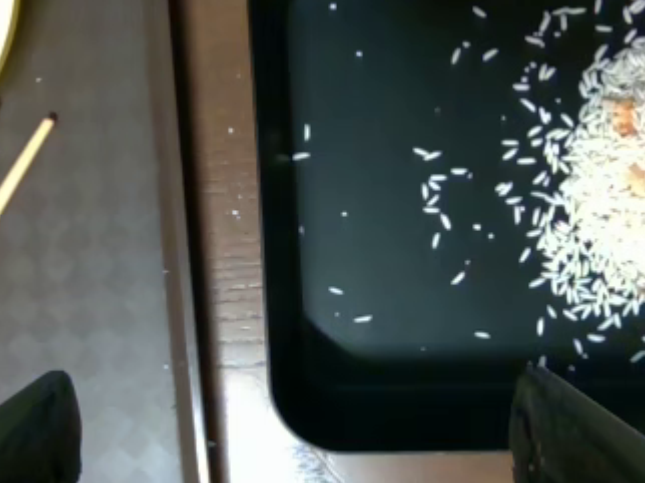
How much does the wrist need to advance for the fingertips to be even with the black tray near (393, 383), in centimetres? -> 13.8
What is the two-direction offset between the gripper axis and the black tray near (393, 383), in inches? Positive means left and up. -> [-1.8, -4.4]
